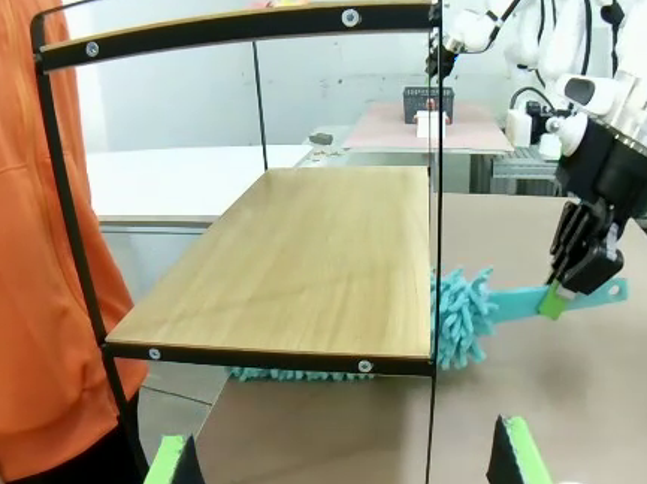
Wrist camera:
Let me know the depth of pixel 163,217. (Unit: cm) 105.2 cm.
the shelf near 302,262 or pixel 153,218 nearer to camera The shelf near 302,262.
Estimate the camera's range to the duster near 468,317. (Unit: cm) 48.0 cm.
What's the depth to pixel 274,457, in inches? 17.0 in.
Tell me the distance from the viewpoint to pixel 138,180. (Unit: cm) 133.1 cm.
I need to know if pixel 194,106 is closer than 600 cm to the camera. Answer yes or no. Yes.
